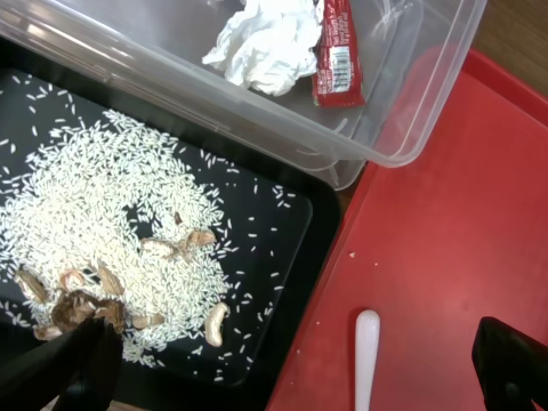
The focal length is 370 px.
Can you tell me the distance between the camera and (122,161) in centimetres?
27.4

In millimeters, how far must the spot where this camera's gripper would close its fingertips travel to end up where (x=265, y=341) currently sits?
214

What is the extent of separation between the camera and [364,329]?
308 mm

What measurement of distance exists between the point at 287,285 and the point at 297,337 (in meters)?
0.044

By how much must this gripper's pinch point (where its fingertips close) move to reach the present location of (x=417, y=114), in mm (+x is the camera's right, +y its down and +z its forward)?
(80, -88, 120)

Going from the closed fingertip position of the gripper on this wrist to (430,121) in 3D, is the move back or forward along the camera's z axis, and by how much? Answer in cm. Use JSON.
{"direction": "forward", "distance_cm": 11.6}

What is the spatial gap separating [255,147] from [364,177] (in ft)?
0.310

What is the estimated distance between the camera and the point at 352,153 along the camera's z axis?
212mm

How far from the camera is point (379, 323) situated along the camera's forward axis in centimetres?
31.3

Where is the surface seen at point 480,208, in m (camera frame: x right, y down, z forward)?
(0.192, 0.003, 0.333)

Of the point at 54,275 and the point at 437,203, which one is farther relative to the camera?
the point at 437,203

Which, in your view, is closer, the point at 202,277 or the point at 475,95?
the point at 202,277

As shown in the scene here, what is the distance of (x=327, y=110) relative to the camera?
29.6cm

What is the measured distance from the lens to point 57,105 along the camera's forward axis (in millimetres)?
266

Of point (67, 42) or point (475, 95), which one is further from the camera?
point (475, 95)

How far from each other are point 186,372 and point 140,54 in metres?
0.227

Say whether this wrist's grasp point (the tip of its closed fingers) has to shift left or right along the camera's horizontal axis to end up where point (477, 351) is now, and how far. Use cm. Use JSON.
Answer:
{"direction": "right", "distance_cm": 4.7}

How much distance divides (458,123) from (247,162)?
0.196 m

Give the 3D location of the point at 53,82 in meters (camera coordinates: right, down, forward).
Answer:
(-0.152, -0.085, 0.264)

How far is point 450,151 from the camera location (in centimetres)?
32.5

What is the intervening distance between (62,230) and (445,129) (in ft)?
1.049

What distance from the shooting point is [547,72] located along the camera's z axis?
0.348 meters

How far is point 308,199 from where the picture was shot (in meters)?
0.301

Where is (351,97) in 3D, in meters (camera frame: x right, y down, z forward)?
(0.061, -0.085, 0.288)

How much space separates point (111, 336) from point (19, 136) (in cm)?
22.7
